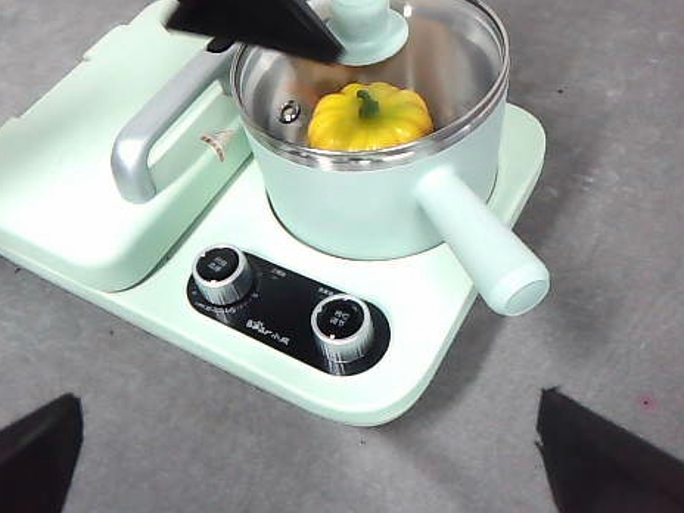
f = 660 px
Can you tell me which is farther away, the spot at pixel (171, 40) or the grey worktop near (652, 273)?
The spot at pixel (171, 40) is the more distant one.
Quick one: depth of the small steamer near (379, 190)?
Approximately 13.9 inches.
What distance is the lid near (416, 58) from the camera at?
It's 16.1 inches away.
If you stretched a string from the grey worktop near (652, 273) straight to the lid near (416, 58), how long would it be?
Straight line: 8.1 inches.
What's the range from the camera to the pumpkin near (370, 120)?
That's 15.8 inches.
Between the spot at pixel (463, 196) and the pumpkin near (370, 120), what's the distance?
3.5 inches
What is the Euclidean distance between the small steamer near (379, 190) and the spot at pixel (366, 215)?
approx 0.9 inches
